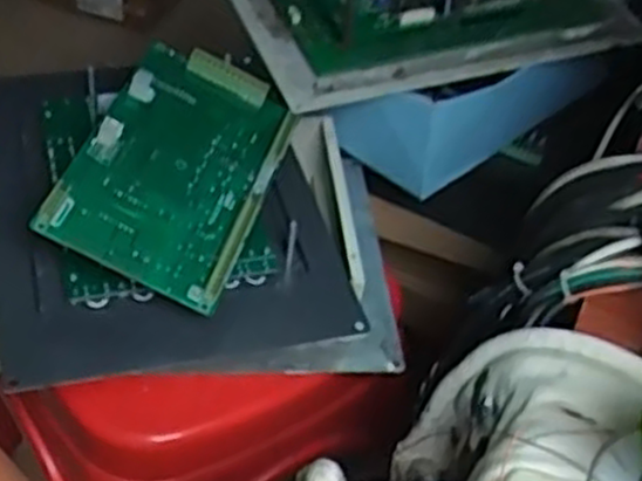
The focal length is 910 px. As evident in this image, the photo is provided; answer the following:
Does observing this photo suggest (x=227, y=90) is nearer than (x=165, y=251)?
No

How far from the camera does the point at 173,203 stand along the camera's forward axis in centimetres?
56.4

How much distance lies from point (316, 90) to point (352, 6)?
0.08 m

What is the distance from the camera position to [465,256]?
31.72 inches

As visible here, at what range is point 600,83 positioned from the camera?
781 millimetres

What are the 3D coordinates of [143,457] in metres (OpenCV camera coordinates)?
(-0.118, 0.145, 0.595)

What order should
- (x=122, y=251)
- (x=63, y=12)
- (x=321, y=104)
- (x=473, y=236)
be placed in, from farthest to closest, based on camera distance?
1. (x=63, y=12)
2. (x=473, y=236)
3. (x=321, y=104)
4. (x=122, y=251)

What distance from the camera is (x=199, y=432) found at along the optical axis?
1.968ft

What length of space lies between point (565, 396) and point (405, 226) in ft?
1.39

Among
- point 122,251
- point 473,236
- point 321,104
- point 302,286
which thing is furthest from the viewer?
point 473,236

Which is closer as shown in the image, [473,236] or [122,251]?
[122,251]

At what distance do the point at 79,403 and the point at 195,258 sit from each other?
132mm

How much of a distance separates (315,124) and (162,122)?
0.15 meters

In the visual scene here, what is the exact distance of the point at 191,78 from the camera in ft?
2.09

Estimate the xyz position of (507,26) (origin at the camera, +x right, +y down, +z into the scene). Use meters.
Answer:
(0.148, -0.170, 0.736)

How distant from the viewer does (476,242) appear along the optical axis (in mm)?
807

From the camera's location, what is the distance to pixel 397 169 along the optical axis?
2.389 feet

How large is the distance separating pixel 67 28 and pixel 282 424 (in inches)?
43.88

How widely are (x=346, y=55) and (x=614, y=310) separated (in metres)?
0.32

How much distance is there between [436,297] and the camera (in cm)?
85.9

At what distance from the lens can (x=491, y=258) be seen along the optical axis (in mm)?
808

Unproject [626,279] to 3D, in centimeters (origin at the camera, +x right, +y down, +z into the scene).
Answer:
(14.7, 1.9, 45.1)

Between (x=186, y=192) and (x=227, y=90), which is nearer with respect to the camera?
(x=186, y=192)
